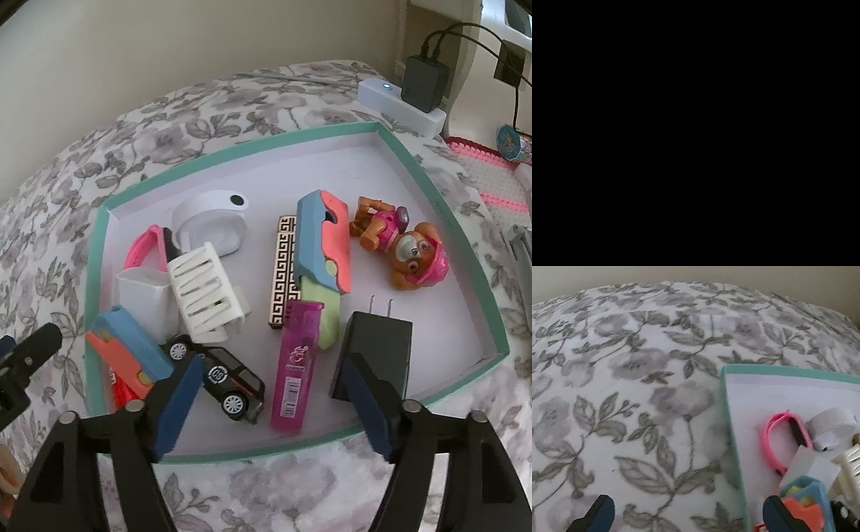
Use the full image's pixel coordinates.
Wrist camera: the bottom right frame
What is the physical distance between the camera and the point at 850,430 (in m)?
0.18

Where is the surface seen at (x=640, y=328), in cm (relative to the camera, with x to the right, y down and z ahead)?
(-8.3, -11.2, 30.5)

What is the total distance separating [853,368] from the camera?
0.980 feet

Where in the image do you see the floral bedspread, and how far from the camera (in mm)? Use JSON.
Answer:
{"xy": [579, 419], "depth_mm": 206}

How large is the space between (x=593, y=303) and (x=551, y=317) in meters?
0.10

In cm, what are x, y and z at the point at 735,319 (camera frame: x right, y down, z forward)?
(6.1, -12.7, 31.0)

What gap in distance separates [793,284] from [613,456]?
54.3 cm

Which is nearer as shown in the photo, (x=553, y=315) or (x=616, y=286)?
(x=553, y=315)

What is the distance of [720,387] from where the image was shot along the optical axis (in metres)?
0.24

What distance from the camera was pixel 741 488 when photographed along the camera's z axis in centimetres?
15.4

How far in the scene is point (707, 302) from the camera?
1.196 feet

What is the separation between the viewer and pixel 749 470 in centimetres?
18.0

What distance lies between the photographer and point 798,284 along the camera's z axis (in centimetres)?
43.1

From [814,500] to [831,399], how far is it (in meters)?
0.17

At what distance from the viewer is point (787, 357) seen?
28.6cm

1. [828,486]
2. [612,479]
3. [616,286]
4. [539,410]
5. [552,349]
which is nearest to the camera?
[828,486]

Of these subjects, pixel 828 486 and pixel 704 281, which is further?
pixel 704 281

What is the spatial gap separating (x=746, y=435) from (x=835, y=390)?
16.7 centimetres
